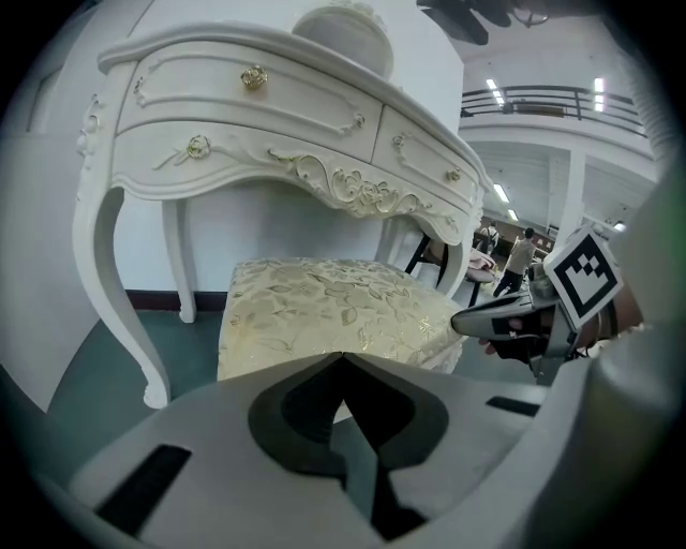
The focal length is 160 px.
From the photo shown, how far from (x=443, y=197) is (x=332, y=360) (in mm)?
401

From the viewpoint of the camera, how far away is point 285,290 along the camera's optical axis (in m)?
0.161

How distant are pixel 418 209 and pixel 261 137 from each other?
0.306 m

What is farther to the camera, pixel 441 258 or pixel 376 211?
pixel 441 258

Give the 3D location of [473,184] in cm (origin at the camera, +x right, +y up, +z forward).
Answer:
(34.6, 24.1, 33.0)

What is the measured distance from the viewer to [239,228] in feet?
1.780

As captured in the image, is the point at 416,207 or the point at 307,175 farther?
the point at 416,207

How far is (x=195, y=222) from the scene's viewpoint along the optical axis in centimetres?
45.3

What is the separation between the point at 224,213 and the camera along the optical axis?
0.492 m

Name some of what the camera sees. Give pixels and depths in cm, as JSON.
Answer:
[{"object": "cushion", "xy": [323, 312], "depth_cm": 15.1}]

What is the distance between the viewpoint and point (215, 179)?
14.6 centimetres

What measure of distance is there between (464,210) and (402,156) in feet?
0.812

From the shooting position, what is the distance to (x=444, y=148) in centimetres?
26.4

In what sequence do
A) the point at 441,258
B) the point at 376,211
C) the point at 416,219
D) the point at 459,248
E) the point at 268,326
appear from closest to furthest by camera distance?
the point at 268,326 → the point at 376,211 → the point at 416,219 → the point at 459,248 → the point at 441,258

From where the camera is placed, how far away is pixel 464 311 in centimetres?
18.4

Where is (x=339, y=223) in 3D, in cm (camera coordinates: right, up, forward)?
(-1.8, 23.6, 71.5)

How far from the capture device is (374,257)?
91.3 centimetres

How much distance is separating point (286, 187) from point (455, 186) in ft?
1.782
